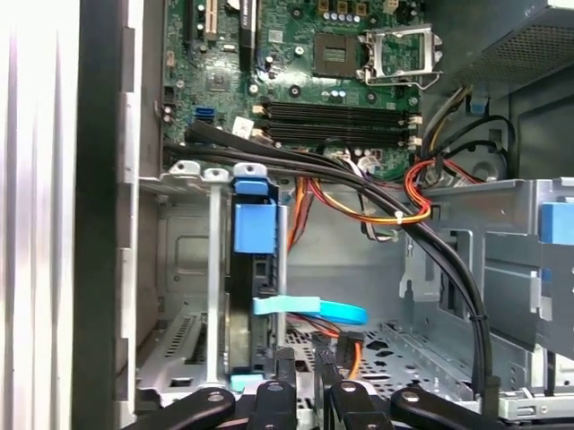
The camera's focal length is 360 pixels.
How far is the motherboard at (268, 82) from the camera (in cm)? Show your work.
Actual size ≈ 24.4 cm
Edges: (163, 78), (418, 90)
Size in pixels = √((418 − 163)² + (90 − 78)²) = 255 px
Distance = focal length × actual size / size in pixels = 360 × 24.4 / 255 = 34.4 cm
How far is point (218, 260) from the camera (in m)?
0.193
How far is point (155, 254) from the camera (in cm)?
32.5
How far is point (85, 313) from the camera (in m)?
0.165
